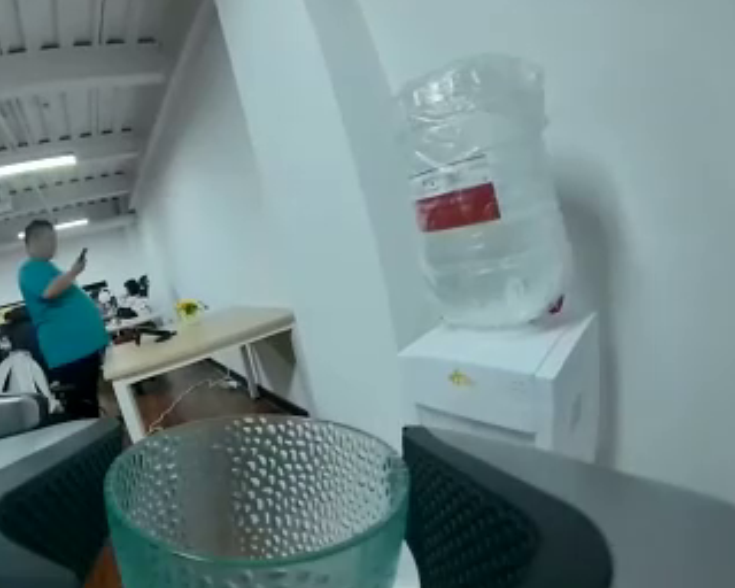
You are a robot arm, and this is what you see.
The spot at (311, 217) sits 112.9 centimeters from the camera.
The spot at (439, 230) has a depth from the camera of 63.4 centimeters.
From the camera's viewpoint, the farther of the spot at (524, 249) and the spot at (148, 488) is the spot at (524, 249).
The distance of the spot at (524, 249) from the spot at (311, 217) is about 74.5 centimeters.
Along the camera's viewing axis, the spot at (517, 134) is 51.0 centimeters out.
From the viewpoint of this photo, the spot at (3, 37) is 119.3 centimeters away.
